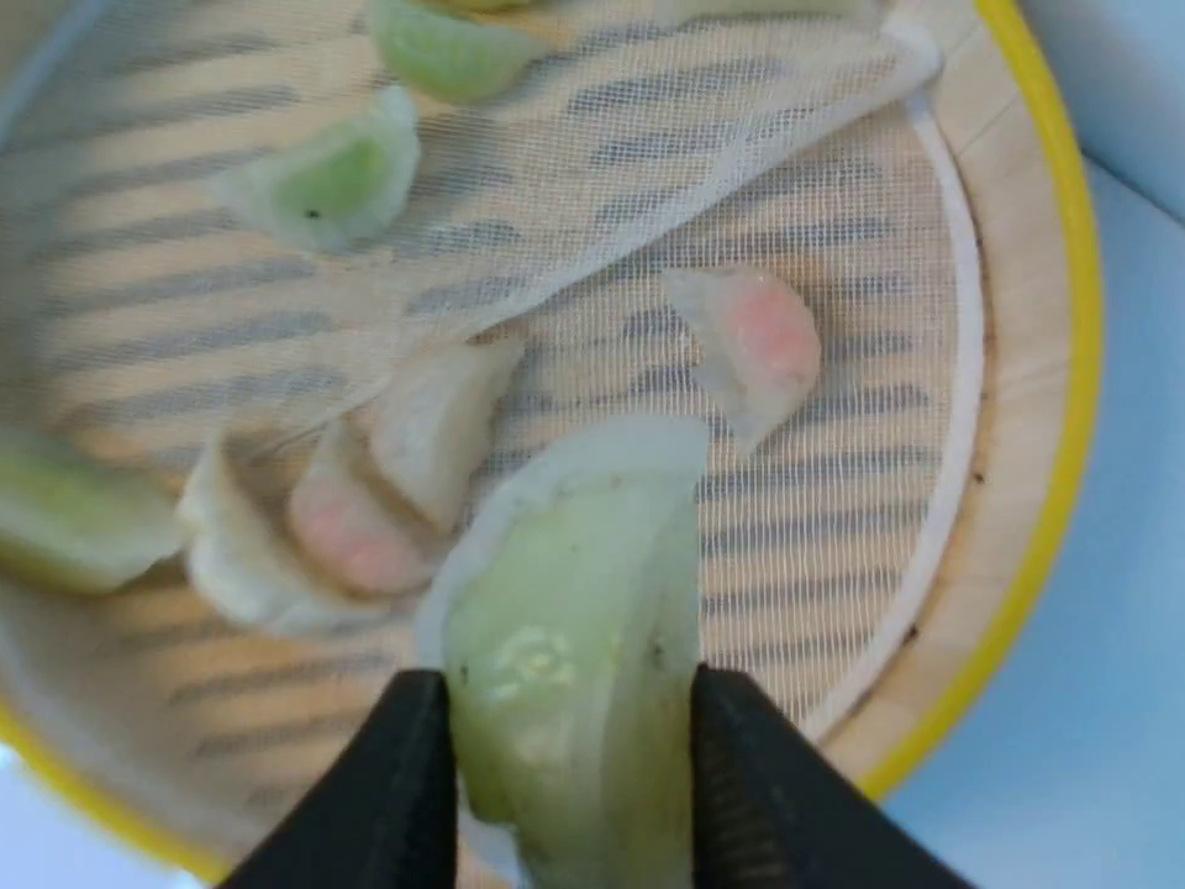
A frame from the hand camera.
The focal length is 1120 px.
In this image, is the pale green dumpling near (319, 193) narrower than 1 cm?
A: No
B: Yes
A
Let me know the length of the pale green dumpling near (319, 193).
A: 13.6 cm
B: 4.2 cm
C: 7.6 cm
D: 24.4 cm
B
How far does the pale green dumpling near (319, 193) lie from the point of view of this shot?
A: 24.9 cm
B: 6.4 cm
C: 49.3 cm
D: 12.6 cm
A
